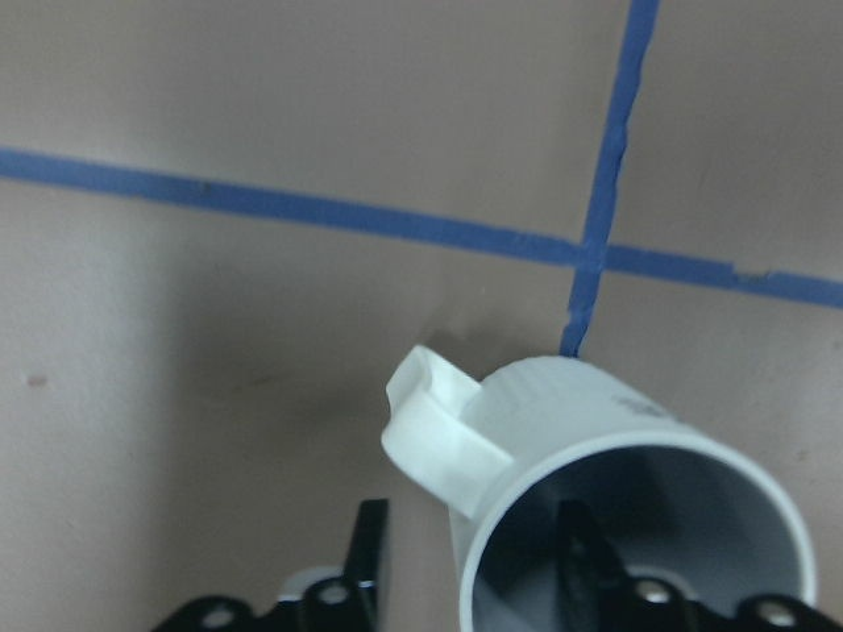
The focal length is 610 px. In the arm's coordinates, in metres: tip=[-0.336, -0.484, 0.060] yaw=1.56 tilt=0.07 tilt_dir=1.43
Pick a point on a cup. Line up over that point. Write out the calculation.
Cup: at (621, 436)
Going straight down, the gripper lands at: (472, 537)
Error right in the picture ≈ 0.032 m
Error up in the picture ≈ 0.032 m
Picture right, in the arm's axes = (cos(yaw), sin(yaw)) = (cos(1.56), sin(1.56)) = (0.011, 1.000)
Picture up, in the arm's axes = (-sin(yaw), cos(yaw)) = (-1.000, 0.011)
Move = error right * picture right + error up * picture up = 0.032 * (0.011, 1.000) + 0.032 * (-1.000, 0.011) = (-0.032, 0.032) m
Target = tip + move = (-0.336, -0.484) + (-0.032, 0.032) = (-0.368, -0.452) m
Distance to move = sqrt((-0.032)^2 + 0.032^2) = 0.045 m
Lined up before moving (within 0.02 m)? 0.045 >= 0.02, so no
